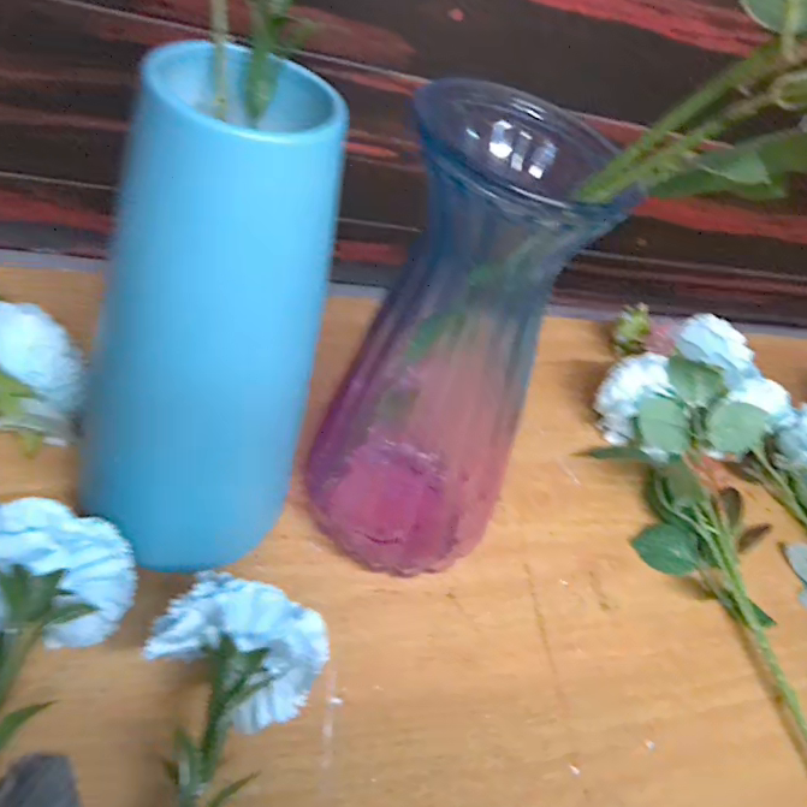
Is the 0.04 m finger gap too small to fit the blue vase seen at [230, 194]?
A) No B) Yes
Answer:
B
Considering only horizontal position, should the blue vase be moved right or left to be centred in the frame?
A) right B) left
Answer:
A
